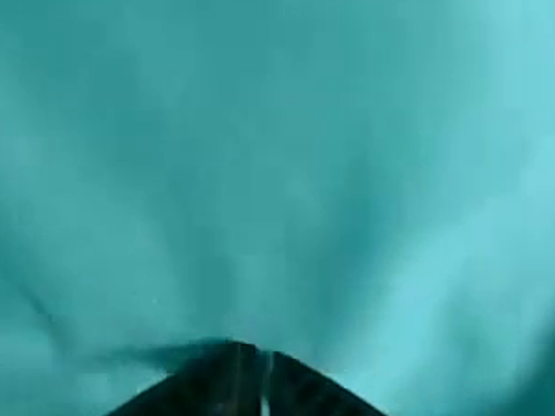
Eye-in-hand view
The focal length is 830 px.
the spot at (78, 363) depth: 130mm
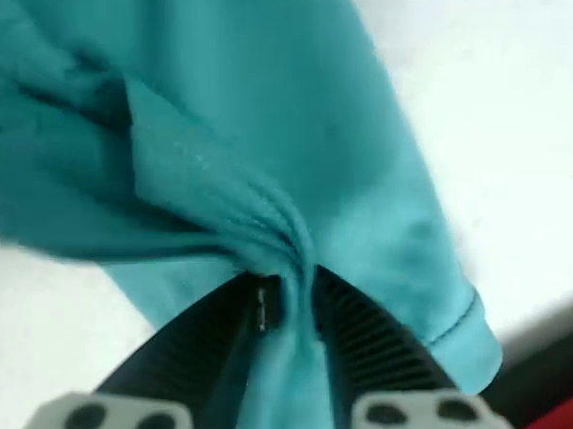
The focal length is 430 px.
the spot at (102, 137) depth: 128mm
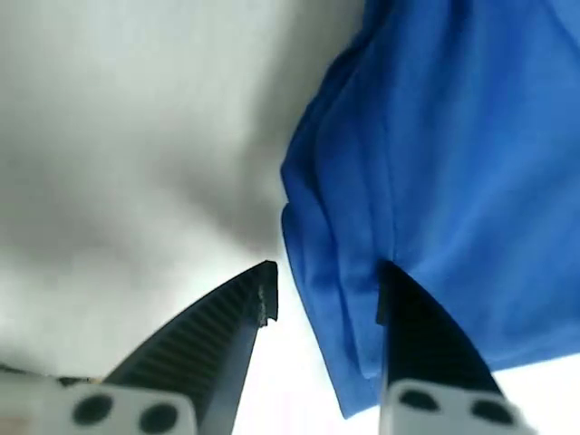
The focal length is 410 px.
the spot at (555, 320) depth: 140mm
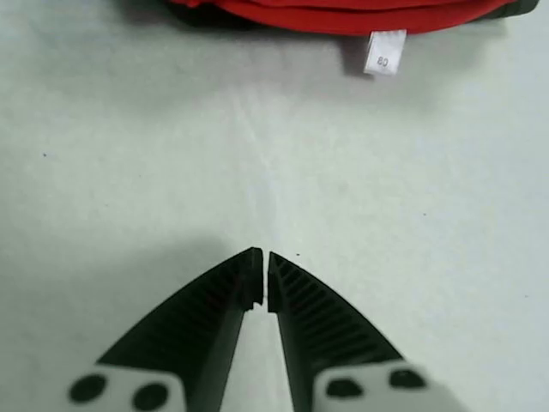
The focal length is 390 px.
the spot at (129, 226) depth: 136mm
